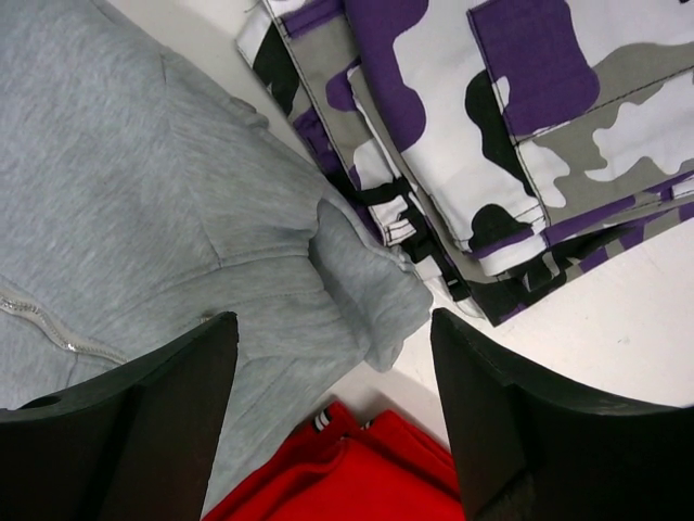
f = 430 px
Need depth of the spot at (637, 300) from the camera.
0.28 meters
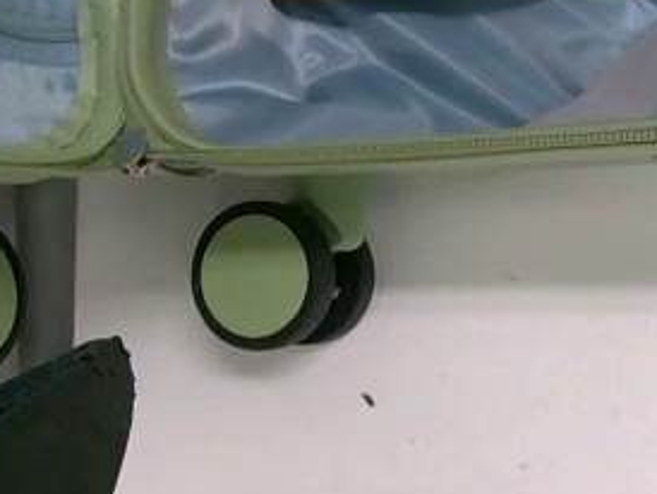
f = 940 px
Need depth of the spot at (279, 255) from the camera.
0.34 meters
